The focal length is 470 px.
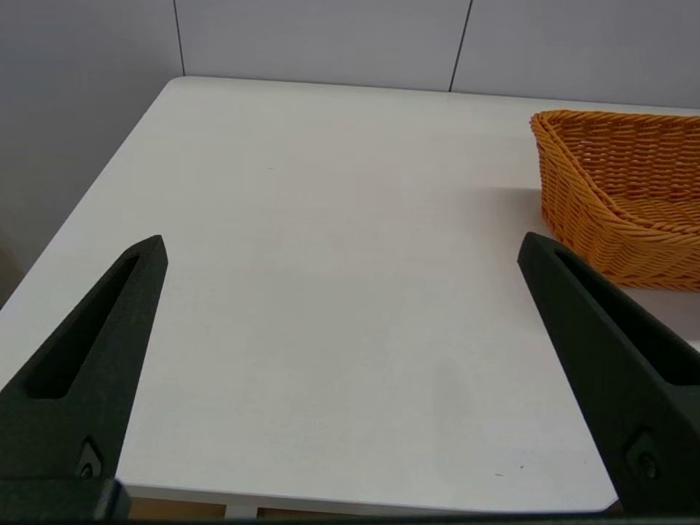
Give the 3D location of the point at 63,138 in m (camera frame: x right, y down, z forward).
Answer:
(-0.458, -0.199, 0.717)

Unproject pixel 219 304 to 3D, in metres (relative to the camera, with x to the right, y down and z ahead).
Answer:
(-0.102, 0.033, 0.359)

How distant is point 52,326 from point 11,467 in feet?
1.028

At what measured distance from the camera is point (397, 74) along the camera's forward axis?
2.251 feet

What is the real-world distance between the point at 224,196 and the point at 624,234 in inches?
13.48

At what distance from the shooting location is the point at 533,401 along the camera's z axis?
1.083 feet

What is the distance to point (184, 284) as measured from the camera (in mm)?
370

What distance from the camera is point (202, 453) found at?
0.897 feet

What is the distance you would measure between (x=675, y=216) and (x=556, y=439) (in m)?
0.335

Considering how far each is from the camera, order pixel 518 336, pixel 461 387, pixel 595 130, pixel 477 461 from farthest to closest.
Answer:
pixel 595 130, pixel 518 336, pixel 461 387, pixel 477 461

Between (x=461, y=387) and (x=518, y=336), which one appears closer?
(x=461, y=387)

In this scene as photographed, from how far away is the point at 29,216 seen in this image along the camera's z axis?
81.4 centimetres

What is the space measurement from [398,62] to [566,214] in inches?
14.54

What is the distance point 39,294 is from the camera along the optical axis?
34.1 centimetres

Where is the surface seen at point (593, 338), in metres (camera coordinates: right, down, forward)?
(0.047, 0.015, 0.094)

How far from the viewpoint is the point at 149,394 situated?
29.6 cm

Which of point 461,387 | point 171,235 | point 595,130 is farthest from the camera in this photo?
point 595,130

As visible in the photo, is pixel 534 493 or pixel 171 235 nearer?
pixel 534 493

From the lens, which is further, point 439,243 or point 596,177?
point 596,177

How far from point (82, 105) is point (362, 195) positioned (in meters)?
0.491

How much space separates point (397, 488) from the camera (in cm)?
27.4

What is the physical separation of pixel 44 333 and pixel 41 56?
516mm

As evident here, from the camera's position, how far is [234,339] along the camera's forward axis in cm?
33.6
